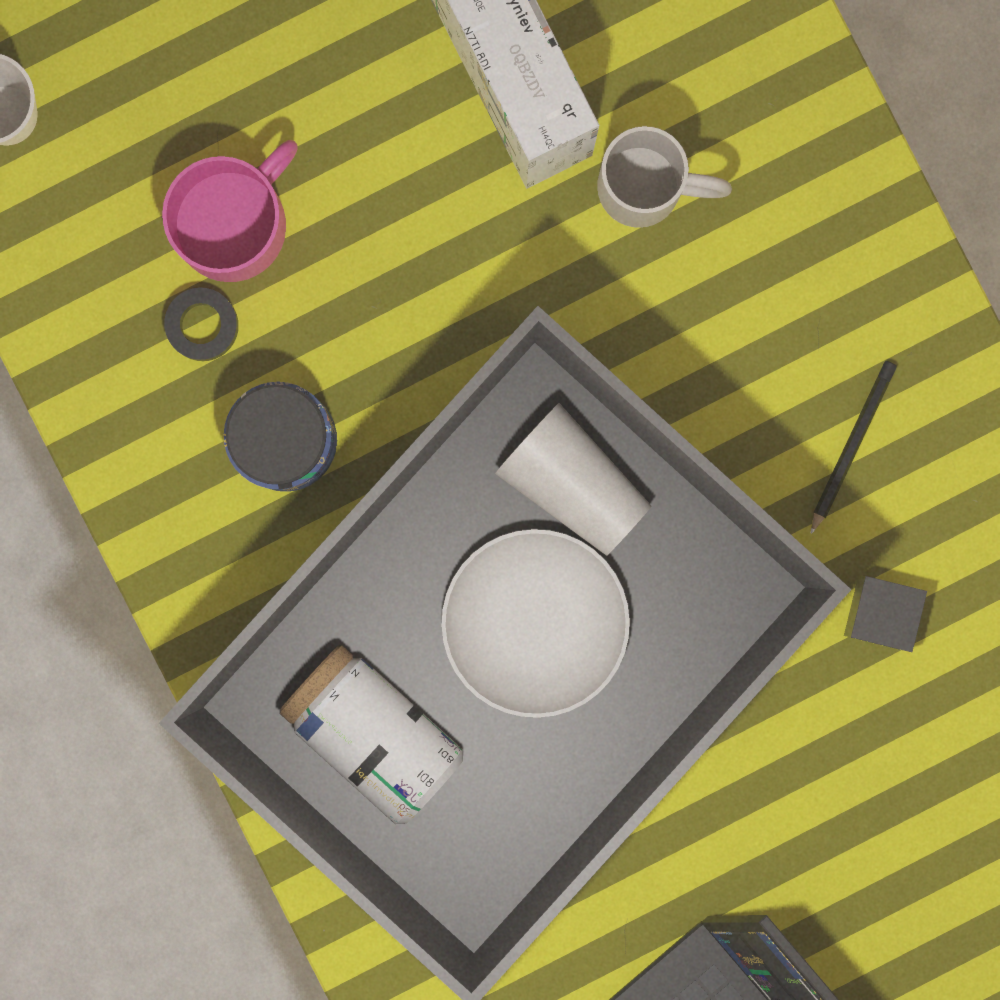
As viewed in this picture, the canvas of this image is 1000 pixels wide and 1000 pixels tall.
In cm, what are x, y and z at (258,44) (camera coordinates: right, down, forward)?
(-19.0, -35.8, 235.5)

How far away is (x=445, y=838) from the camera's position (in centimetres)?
234.1

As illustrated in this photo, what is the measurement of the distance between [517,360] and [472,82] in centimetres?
22.3

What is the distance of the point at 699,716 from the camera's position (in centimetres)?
226.5

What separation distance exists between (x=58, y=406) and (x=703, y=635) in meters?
0.535

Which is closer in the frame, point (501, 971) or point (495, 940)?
point (501, 971)

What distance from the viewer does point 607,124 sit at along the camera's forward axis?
235.4cm

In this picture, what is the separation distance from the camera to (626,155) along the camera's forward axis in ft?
7.709

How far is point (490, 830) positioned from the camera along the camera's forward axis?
234.1 cm

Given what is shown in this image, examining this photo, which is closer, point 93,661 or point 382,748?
point 382,748

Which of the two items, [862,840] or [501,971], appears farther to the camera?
[862,840]

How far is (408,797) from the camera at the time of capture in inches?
89.25

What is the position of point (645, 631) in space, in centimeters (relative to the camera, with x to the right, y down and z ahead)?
(11.4, 10.3, 234.4)

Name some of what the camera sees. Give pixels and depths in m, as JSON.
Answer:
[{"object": "cup", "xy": [575, 481], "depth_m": 2.278}, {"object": "pencil", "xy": [853, 443], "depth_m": 2.340}]

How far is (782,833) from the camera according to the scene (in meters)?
2.344

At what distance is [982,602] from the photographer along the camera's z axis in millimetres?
2347

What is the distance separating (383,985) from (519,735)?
0.222 meters

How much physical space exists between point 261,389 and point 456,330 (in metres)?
0.189
